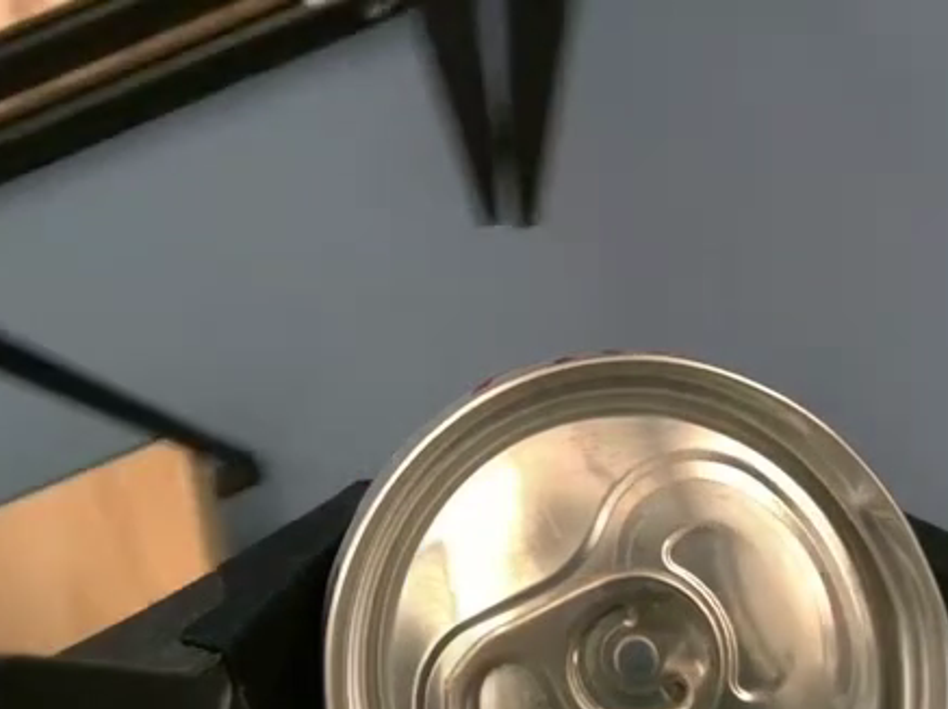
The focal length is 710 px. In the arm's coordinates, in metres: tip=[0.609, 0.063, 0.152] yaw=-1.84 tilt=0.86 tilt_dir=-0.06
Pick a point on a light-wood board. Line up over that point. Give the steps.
Light-wood board: pixel (22, 575)
Where the gripper would land: (600, 523)
Error right in the picture ~ -0.198 m
Error up in the picture ~ 0.021 m, after correcting for the viewing angle (in raw pixels, the point is below the landing spot)
Picture right, in the arm's axes = (cos(yaw), sin(yaw)) = (cos(-1.84), sin(-1.84)) = (-0.266, -0.964)
Picture up, in the arm's axes = (-sin(yaw), cos(yaw)) = (0.964, -0.266)
Move = error right * picture right + error up * picture up = -0.198 * (-0.266, -0.964) + 0.021 * (0.964, -0.266) = (0.073, 0.185) m
Target = tip + move = (0.609, 0.063) + (0.073, 0.185) = (0.682, 0.248) m
Distance to move = sqrt(0.073**2 + 0.185**2) = 0.199 m
Lined up before the move (within 0.02 m)? 0.199 >= 0.02, so no
